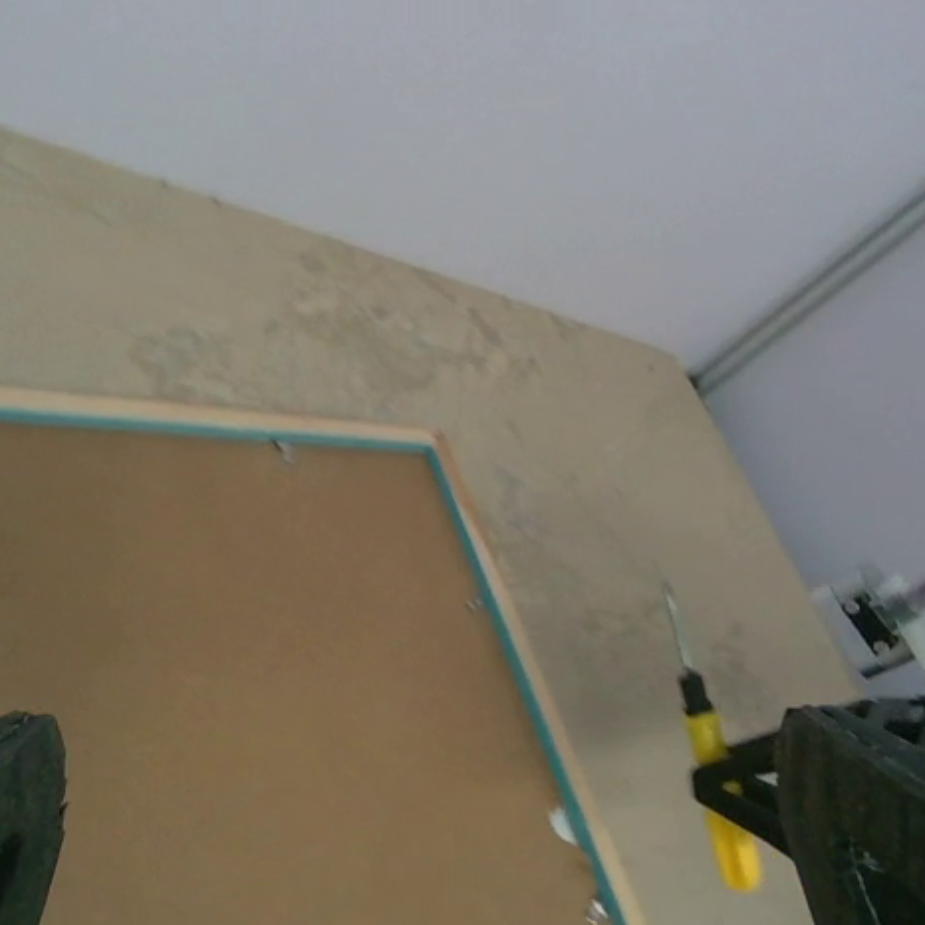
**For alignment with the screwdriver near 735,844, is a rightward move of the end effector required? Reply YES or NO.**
YES.

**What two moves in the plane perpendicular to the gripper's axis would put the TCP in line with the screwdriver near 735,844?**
148 mm to the right / 236 mm down.

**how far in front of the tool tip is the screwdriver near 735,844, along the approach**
179 mm.

